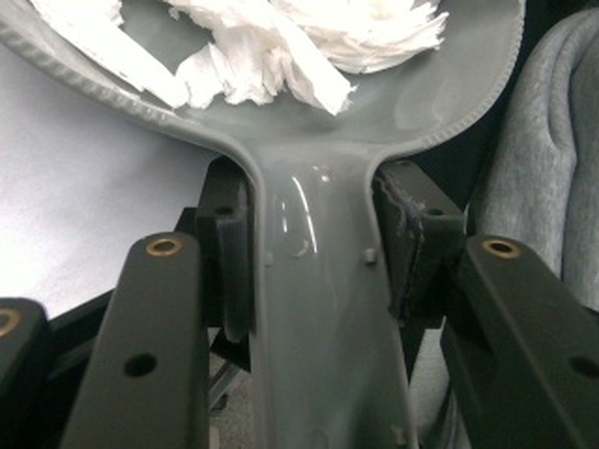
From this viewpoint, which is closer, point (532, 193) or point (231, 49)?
point (231, 49)

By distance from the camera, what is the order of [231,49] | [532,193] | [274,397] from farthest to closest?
1. [532,193]
2. [231,49]
3. [274,397]

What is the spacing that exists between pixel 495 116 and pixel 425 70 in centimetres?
14.9

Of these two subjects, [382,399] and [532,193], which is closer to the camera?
[382,399]

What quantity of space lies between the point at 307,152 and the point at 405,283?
0.04m

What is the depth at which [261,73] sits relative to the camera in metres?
0.11

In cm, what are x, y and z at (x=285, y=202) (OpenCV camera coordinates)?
(-0.3, -0.5, 9.0)

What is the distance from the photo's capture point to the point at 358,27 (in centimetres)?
13.1

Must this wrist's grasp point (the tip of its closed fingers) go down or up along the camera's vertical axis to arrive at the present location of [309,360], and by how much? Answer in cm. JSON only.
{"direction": "down", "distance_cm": 3.0}

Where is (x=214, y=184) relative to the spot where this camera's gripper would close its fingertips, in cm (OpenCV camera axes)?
(-1.9, -0.4, -1.9)

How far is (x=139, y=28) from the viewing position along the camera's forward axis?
0.349 feet

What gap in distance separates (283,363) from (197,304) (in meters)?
0.03

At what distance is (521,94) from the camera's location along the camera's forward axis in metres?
0.25

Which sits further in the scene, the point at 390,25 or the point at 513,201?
the point at 513,201

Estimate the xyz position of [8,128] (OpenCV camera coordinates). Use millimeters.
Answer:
(-79, -26, 106)

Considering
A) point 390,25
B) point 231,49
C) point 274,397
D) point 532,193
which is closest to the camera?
point 274,397

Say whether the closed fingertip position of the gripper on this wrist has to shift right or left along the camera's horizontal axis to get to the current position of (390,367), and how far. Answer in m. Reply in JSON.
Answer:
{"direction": "right", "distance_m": 0.017}

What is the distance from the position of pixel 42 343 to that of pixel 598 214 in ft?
0.79

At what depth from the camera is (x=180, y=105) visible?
3.97 inches

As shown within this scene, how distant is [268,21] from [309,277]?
7.4 centimetres

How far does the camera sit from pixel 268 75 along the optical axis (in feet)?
0.37

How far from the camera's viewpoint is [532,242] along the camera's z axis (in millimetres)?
214

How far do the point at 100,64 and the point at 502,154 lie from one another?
0.701 ft

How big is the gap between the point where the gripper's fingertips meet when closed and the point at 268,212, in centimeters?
2.1

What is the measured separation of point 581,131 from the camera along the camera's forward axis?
0.23 metres

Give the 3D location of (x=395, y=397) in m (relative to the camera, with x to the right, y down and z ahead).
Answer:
(0.018, 0.032, 0.075)

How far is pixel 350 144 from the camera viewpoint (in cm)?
10.1
